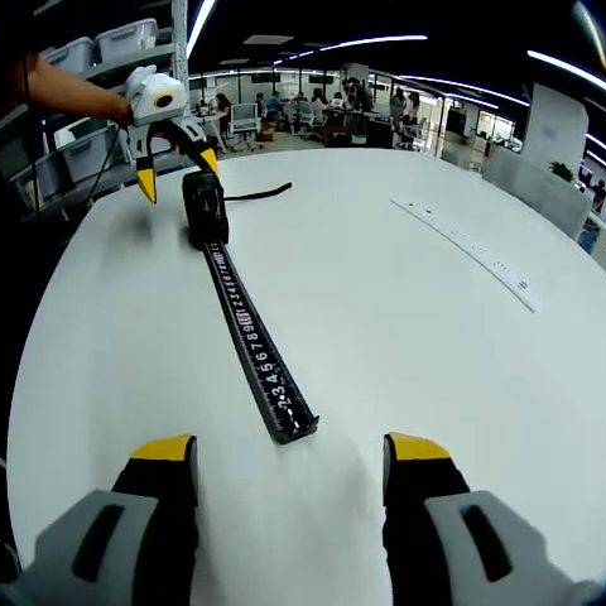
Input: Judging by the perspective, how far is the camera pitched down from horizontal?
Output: about 44°
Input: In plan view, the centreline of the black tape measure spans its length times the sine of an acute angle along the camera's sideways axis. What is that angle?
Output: about 25°
